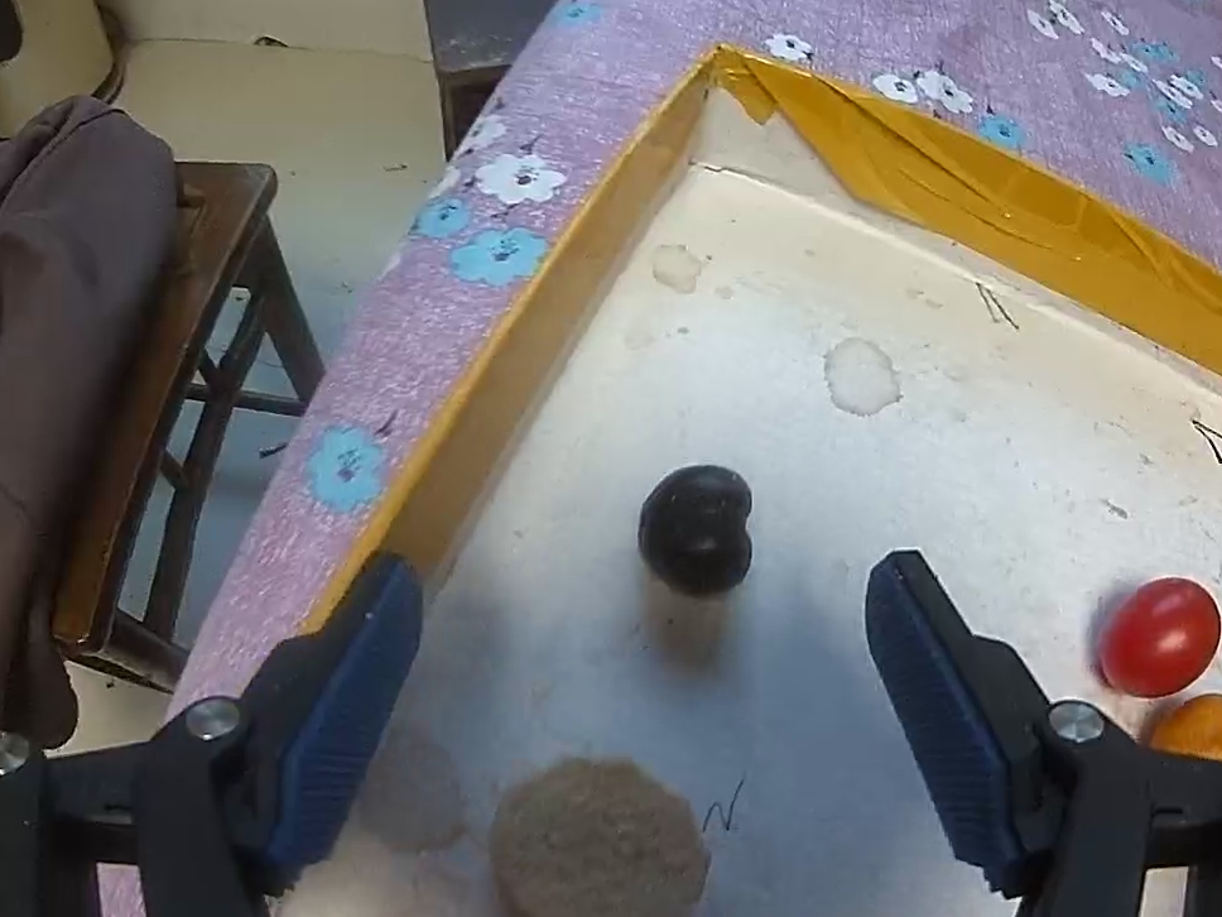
If my eyes are on the dark round fruit located at (691, 533) and I'm where the camera is, should I glance left or right to spot the orange fruit located at (1210, 726)?
right
If something is placed just left of the dark round fruit located at (691, 533) in the picture, is it on the side of the dark round fruit located at (691, 533) that faces the orange fruit located at (1210, 726)?
no
